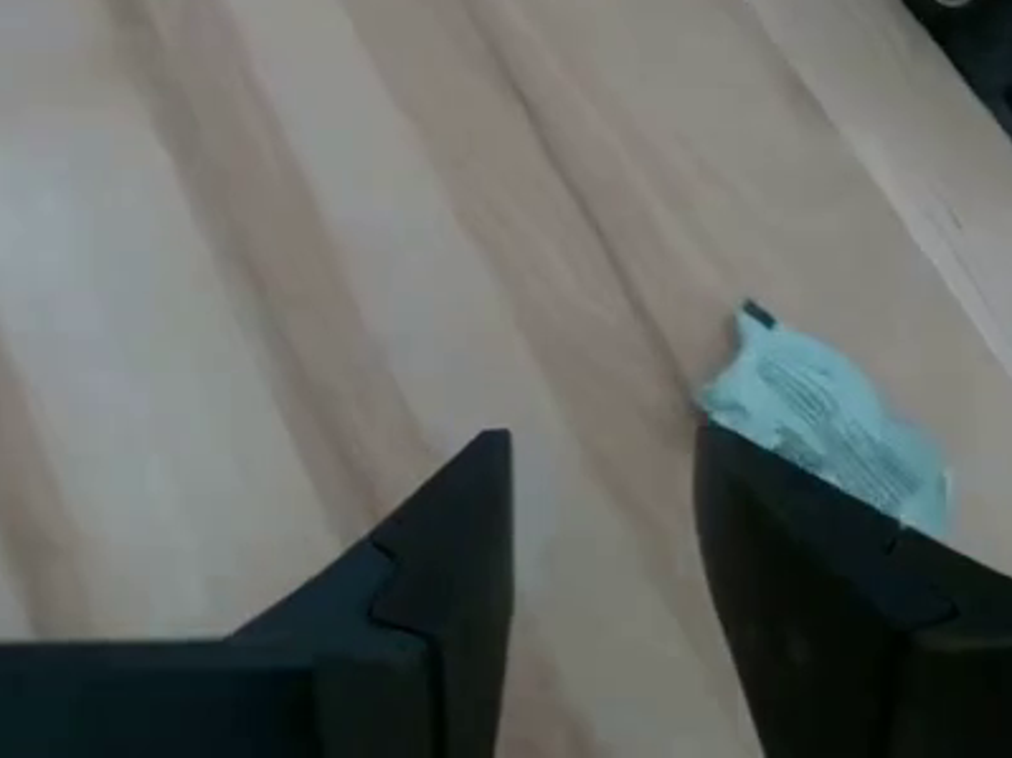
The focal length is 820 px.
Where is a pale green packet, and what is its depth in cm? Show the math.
Location: (795, 399)
Opposite edges: (733, 362), (947, 477)
Apparent size = √((947 − 733)² + (477 − 362)²) = 243 px
Actual size ≈ 5.1 cm
Distance = focal length × actual size / apparent size = 820 × 5.1 / 243 = 17.2 cm
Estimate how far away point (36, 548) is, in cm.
13.3
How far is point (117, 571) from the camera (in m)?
0.134
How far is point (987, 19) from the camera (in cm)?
22.8
